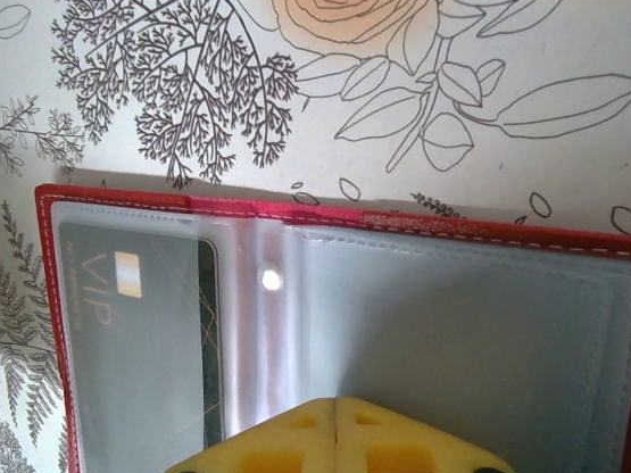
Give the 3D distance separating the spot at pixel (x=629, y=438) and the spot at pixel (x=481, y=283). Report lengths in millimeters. approx. 34 millimeters
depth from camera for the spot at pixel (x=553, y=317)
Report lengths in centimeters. approx. 7.2 centimeters
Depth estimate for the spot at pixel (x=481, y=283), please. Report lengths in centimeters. approx. 7.7 centimeters
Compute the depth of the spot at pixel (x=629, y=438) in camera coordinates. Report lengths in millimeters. approx. 69 millimeters
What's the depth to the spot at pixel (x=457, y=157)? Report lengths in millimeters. approx. 77 millimeters
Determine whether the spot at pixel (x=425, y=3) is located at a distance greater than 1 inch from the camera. yep
